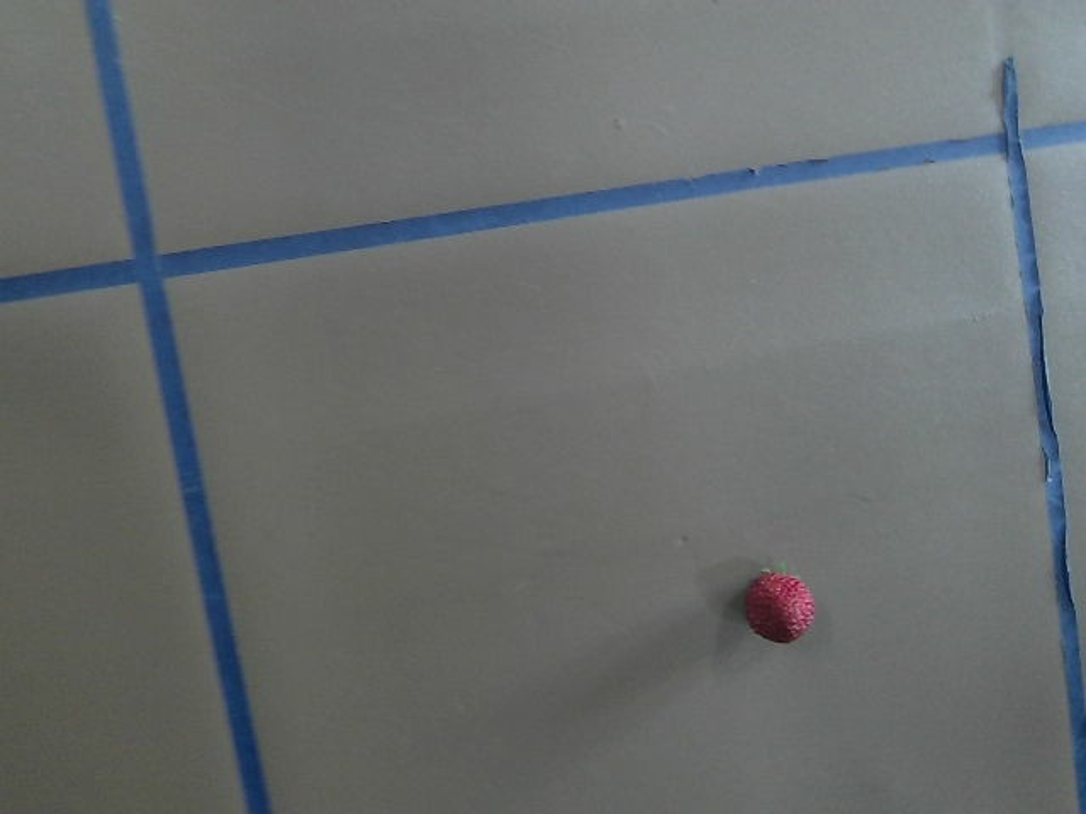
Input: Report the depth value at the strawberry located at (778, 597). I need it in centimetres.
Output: 34.6 cm.
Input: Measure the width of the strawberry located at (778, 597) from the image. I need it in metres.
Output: 0.029 m.
